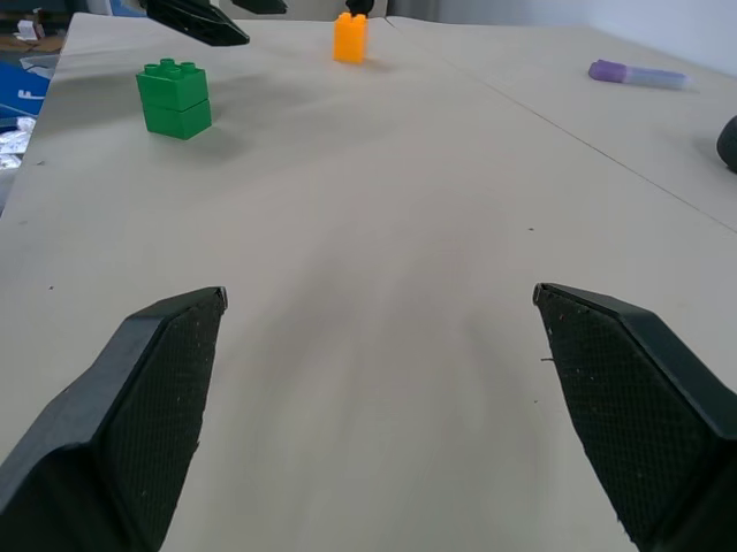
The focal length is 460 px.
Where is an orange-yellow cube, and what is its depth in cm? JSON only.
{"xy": [349, 48], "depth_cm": 49.7}
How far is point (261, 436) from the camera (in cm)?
14.5
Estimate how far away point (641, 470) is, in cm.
6.6
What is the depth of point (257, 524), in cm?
12.1
